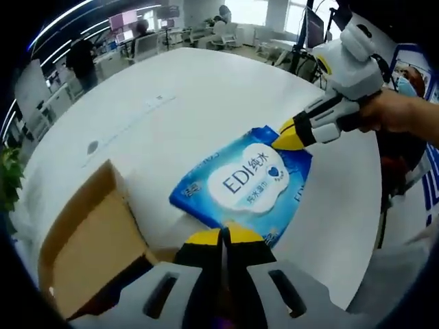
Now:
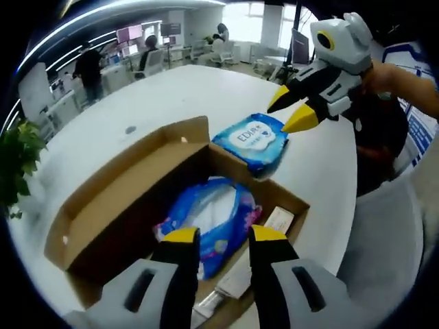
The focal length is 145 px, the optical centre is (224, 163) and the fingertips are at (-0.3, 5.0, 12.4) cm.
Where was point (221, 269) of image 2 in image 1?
out of view
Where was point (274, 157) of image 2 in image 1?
[284, 223]
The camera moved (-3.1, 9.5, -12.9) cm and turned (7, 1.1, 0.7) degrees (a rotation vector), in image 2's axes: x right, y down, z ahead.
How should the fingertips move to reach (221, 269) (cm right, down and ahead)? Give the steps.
In image 1: out of view, so can't triangulate
Depth by eye: about 15.7 cm
Right of the camera: about -0.4 cm
Down from the camera: about 14.2 cm
Offset = (right, down, depth) - fingertips = (-0.4, 14.2, 15.7) - (-0.3, 5.0, 12.4) = (-0.1, 9.2, 3.3) cm
Would closing now pinch that exact spot? no
